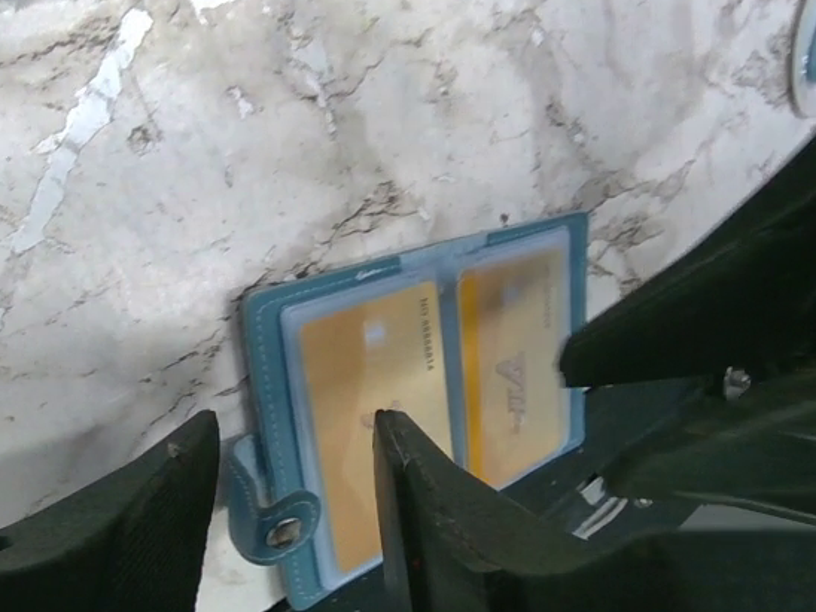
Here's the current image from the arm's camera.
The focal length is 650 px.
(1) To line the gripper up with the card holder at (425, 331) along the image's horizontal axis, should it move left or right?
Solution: Right.
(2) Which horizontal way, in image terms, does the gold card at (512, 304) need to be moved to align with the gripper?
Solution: Left.
